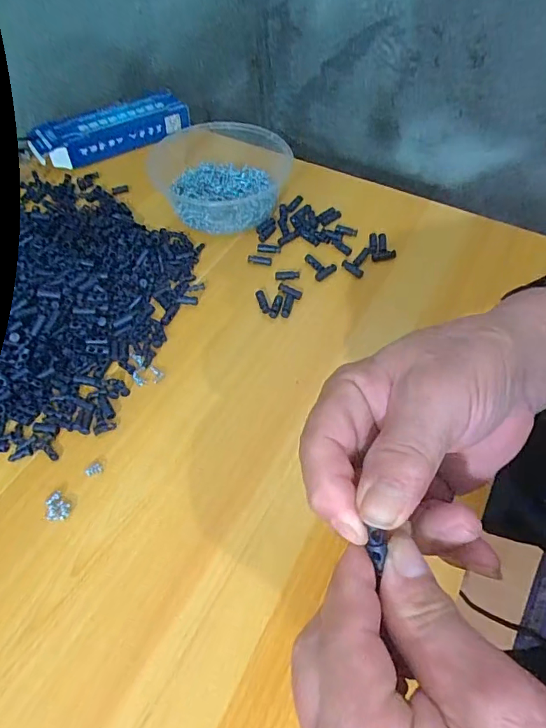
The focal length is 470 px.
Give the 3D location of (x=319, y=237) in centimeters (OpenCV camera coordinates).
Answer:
(4.6, -12.8, 47.3)

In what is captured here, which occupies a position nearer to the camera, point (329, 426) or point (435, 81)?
point (329, 426)

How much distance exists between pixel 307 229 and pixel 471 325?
0.300m

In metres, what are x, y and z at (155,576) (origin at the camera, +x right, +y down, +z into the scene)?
(-0.073, 0.132, 0.294)

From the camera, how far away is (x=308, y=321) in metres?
0.416

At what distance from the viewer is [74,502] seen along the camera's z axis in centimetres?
32.2

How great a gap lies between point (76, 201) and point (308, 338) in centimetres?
30.3

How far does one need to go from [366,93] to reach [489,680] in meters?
0.858

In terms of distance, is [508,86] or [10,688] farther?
[508,86]

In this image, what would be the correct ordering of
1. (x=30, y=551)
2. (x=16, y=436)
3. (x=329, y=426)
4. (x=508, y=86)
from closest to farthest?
(x=329, y=426), (x=30, y=551), (x=16, y=436), (x=508, y=86)

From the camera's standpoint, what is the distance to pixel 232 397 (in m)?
0.368

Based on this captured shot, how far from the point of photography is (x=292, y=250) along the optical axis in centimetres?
46.4

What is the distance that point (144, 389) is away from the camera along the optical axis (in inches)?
14.71

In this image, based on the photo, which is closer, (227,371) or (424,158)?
(227,371)

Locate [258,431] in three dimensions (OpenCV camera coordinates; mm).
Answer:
(-11, 50, 351)

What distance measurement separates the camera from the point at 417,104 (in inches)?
30.79

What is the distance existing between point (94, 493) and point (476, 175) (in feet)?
2.687

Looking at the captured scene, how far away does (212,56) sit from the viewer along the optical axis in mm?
786

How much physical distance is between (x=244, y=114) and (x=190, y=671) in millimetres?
921

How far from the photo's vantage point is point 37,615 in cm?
28.3

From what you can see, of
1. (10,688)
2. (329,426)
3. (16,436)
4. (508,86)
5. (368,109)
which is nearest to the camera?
(329,426)

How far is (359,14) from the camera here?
0.697 meters

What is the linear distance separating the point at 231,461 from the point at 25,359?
184 millimetres
